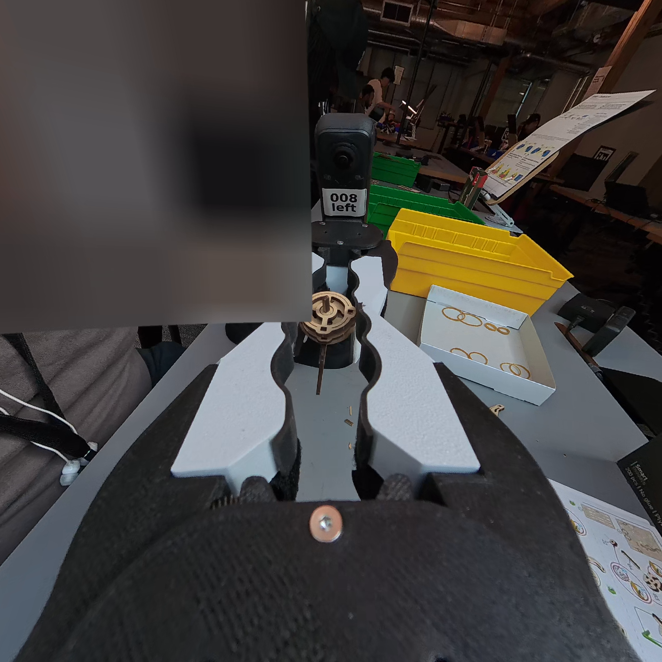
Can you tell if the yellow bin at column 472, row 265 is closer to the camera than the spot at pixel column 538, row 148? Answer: Yes
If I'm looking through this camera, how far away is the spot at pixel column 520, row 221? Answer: 341.9 centimeters
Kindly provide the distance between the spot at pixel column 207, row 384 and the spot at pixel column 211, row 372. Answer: 0.7 centimeters
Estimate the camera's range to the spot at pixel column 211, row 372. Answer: 9.2 centimeters
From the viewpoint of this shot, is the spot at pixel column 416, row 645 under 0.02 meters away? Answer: No
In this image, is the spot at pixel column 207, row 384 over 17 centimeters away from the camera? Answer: No
